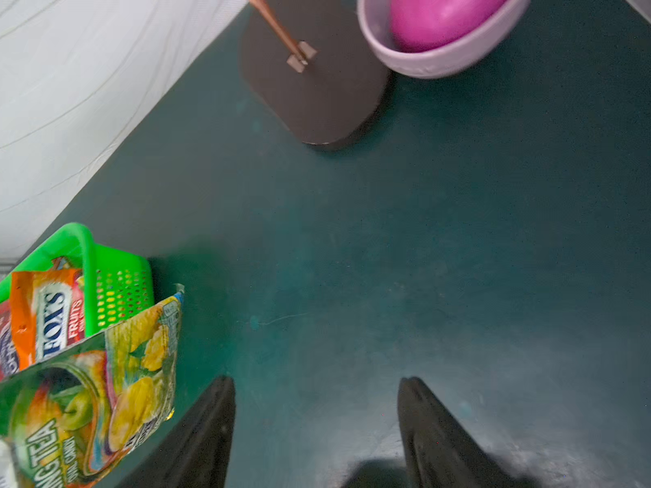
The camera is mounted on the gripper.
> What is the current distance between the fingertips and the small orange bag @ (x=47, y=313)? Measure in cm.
around 42.0 cm
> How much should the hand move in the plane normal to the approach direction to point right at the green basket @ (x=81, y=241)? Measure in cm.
27.2 cm left, 5.9 cm down
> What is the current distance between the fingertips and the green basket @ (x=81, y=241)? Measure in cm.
around 35.9 cm
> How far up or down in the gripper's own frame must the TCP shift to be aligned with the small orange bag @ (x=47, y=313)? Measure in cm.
14.6 cm down
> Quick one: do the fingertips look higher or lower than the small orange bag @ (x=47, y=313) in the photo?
lower
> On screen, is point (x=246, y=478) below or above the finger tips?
below
